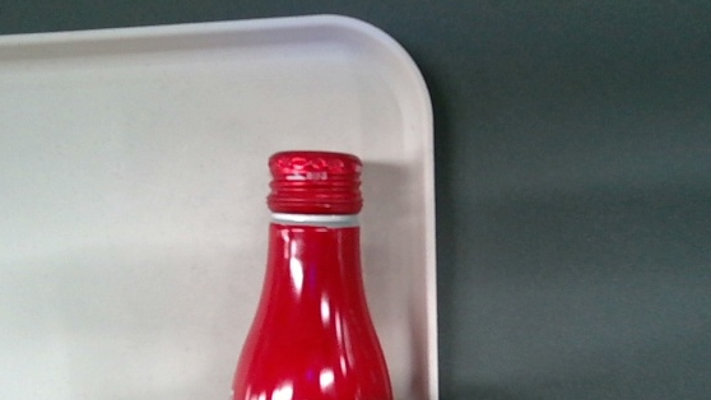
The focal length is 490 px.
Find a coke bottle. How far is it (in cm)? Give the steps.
Location: (312, 390)
Edge pixels: (238, 359), (384, 359)
Apparent size = 384 - 238 = 146 px
Actual size ~ 4.5 cm
Distance from the camera = focal length * actual size / apparent size = 490 * 4.5 / 146 = 15.1 cm
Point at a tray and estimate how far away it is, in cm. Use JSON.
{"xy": [117, 224], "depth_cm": 18.6}
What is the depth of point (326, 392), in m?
0.139
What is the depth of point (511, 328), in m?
0.184
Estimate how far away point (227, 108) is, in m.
0.180
